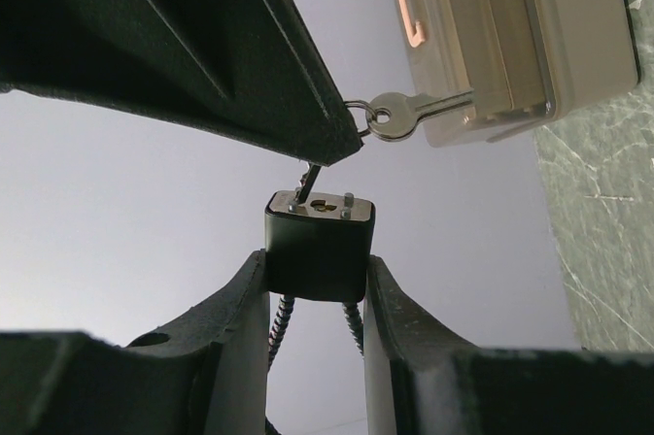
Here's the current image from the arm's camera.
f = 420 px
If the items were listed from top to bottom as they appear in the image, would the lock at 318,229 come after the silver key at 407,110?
yes
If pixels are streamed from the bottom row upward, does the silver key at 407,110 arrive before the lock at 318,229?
no
